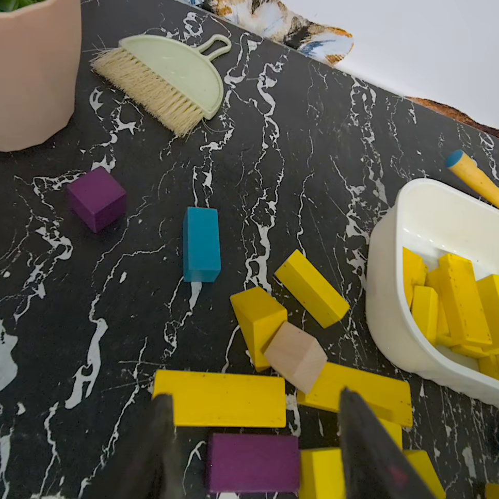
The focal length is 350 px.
Input: Which is nearer the left edge of the frame, the yellow bar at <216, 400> or the yellow cube at <302, 279>?
Output: The yellow bar
Input: Tap the tan cube at <295, 355> on its side nearest the yellow bar. Does it scoot left or right as the camera sees it?
Output: Right
